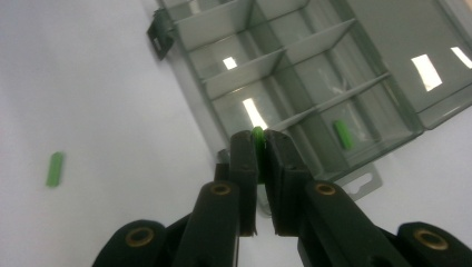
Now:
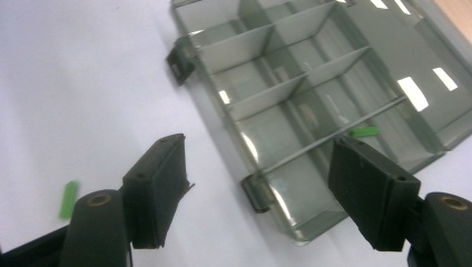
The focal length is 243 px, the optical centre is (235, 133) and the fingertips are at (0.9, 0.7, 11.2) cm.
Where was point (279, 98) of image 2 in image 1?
[261, 73]
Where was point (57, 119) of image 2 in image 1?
[43, 93]
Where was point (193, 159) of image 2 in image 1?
[172, 133]
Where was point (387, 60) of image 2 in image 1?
[373, 34]
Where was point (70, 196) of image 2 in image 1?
[56, 166]
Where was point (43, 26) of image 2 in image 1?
out of view
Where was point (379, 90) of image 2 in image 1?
[366, 66]
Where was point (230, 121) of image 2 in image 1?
[207, 96]
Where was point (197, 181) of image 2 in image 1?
[176, 155]
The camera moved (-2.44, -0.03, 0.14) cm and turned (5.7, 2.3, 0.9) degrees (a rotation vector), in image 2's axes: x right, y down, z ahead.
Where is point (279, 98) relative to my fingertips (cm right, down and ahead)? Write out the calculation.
Match in image 1: (261, 73)
Lens distortion: small
Corrected for the turn = (261, 73) rotated by (-5.7, -2.3, -0.9) degrees = (250, 98)
Parallax in x = 250 - 279 = -29 px
Pixels from centre = 250 - 235 = 15 px
Depth = (focal length × move right - pixels from centre × move ahead) / parallax = (243 × (-2.44) - 15 × 0.14) / (-29) = (-592.92 - 2.1) / (-29) = -595.02 / (-29) = 20.5 cm
Right of the camera = (x - centre x) × depth / focal length = (279 - 235) × 20.5 / 243 = 3.7 cm
Down from the camera = (y - centre y) × depth / focal length = (98 - 133) × 20.5 / 243 = -3.0 cm
From the fingertips = (right, down, depth) - fingertips = (3.7, -3.0, 20.5) - (0.9, 0.7, 11.2) = (2.8, -3.7, 9.3) cm
Between the fingers? no
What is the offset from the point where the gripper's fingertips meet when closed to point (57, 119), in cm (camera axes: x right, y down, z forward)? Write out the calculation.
Match in image 1: (43, 93)
Lens distortion: small
Corrected for the turn = (43, 93) rotated by (-5.7, -2.3, -0.9) degrees = (28, 120)
Parallax in x = 28 - 57 = -29 px
Pixels from centre = 28 - 235 = -207 px
Depth = (focal length × move right - pixels from centre × move ahead) / parallax = (243 × (-2.44) - (-207) × 0.14) / (-29) = (-592.92 - (-28.98)) / (-29) = -563.94 / (-29) = 19.4 cm
Right of the camera ≈ -14.4 cm
Down from the camera ≈ -1.1 cm
From the fingertips = (right, down, depth) - fingertips = (-14.4, -1.1, 19.4) - (0.9, 0.7, 11.2) = (-15.3, -1.8, 8.2) cm
Between the fingers? no
